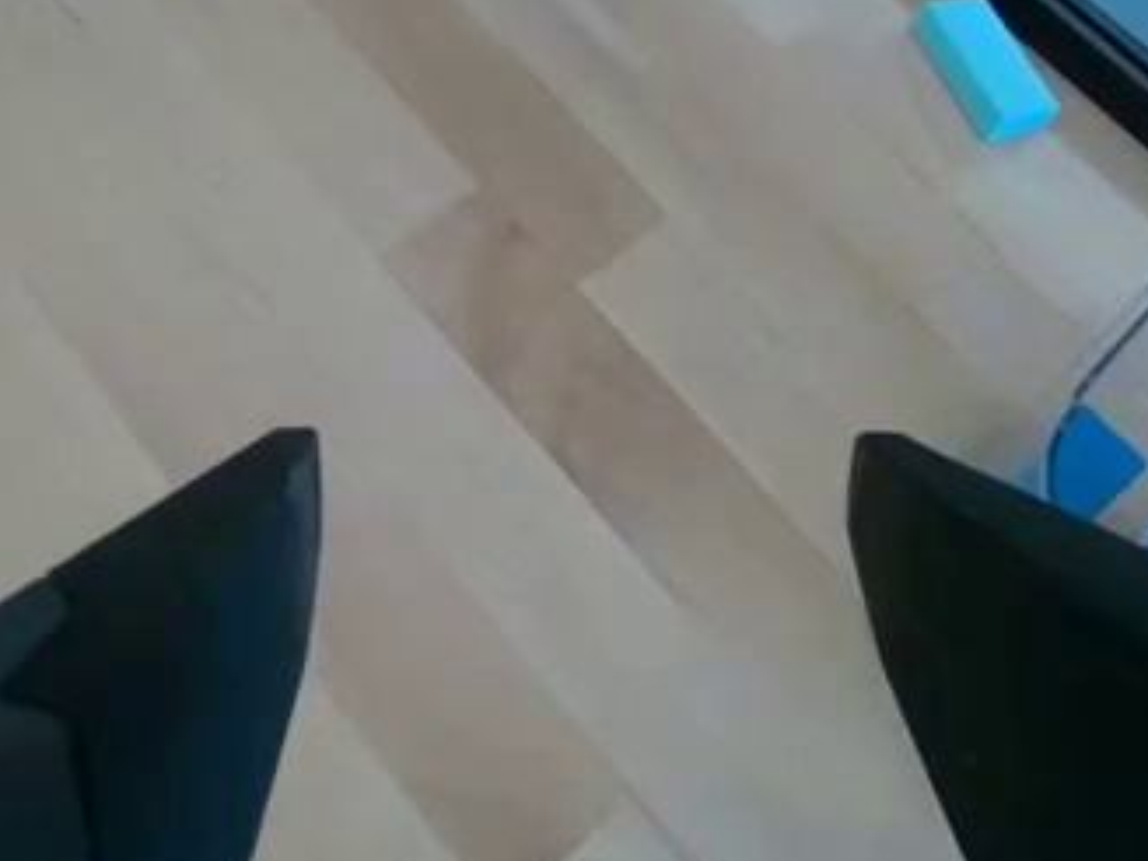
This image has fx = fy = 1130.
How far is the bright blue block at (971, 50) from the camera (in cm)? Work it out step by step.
Physical span ≈ 6.4 cm
Edges: (938, 0), (1028, 134)
Span in the image = √((1028 − 938)² + (134 − 0)²) = 161 px
Depth = focal length × physical span / span in the image = 1130 × 6.4 / 161 = 44.9 cm
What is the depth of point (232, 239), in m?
0.360
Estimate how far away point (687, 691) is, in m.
0.315
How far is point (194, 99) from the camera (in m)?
0.385
